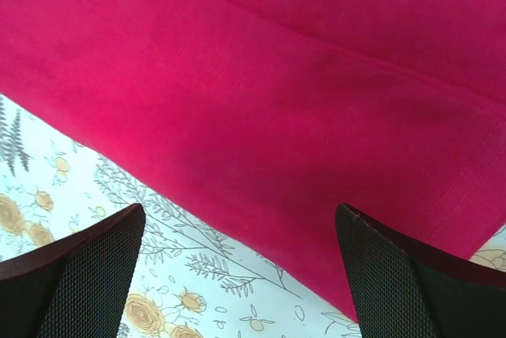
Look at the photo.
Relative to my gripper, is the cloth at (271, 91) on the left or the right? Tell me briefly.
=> Should be right.
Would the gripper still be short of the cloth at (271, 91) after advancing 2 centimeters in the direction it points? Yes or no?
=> yes
